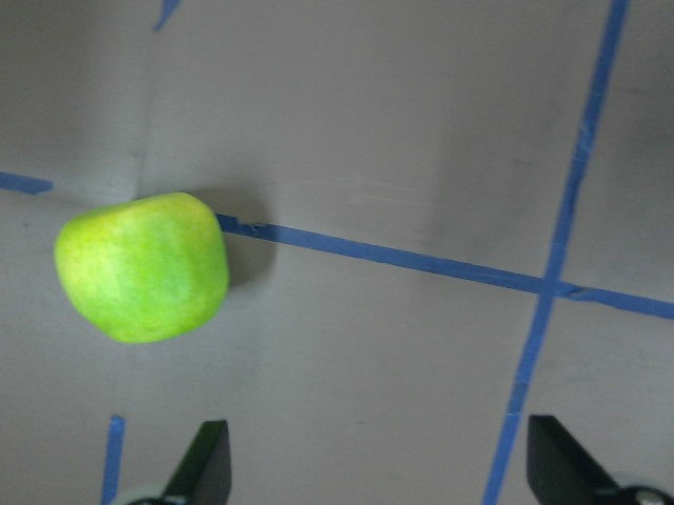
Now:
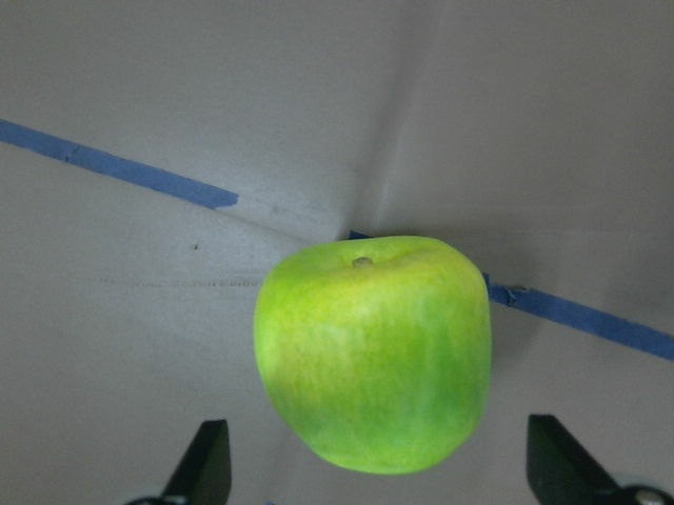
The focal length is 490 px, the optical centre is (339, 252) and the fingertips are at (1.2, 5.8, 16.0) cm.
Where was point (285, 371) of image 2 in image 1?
[72, 277]
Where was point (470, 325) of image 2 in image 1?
[187, 234]
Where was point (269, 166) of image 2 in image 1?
[73, 159]
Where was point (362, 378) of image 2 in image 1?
[116, 271]
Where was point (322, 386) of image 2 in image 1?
[95, 281]
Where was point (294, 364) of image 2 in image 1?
[76, 270]
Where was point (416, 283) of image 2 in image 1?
[145, 210]
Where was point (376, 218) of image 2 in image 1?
[151, 186]
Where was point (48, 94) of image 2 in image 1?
out of view
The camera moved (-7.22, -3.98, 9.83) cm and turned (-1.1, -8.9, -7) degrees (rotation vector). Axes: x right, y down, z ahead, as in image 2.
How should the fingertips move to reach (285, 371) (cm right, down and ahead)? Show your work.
Match in image 1: (72, 277)
Lens distortion: small
Without the rotation = (72, 277) rotated by (1.1, 8.9, 7) degrees = (163, 240)
Parallax in y = 240 - 371 = -131 px
Pixels from centre = 240 - 252 = -12 px
Depth = (focal length × move down - pixels from centre × move ahead) / parallax = (490 × (-3.98) - (-12) × 9.83) / (-131) = (-1950.2 - (-117.96)) / (-131) = -1832.24 / (-131) = 14.0 cm
Right of the camera = (x - centre x) × depth / focal length = (285 - 339) × 14.0 / 490 = -1.5 cm
Down from the camera = (y - centre y) × depth / focal length = (371 - 252) × 14.0 / 490 = 3.4 cm
Offset = (right, down, depth) - fingertips = (-1.5, 3.4, 14.0) - (1.2, 5.8, 16.0) = (-2.7, -2.4, -2.0) cm
If I closed now, would that point be between the fingertips? no
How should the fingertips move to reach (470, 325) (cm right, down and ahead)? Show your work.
Match in image 1: (187, 234)
Lens distortion: small
Without the rotation = (187, 234) rotated by (1.1, 8.9, 7) degrees = (271, 212)
Parallax in x = 271 - 470 = -199 px
Pixels from centre = 271 - 339 = -68 px
Depth = (focal length × move right - pixels from centre × move ahead) / parallax = (490 × (-7.22) - (-68) × 9.83) / (-199) = (-3537.8 - (-668.44)) / (-199) = -2869.36 / (-199) = 14.4 cm
Right of the camera = (x - centre x) × depth / focal length = (470 - 339) × 14.4 / 490 = 3.8 cm
Down from the camera = (y - centre y) × depth / focal length = (325 - 252) × 14.4 / 490 = 2.1 cm
Offset = (right, down, depth) - fingertips = (3.8, 2.1, 14.4) - (1.2, 5.8, 16.0) = (2.6, -3.7, -1.6) cm
If I closed now, would that point be between the fingertips? no
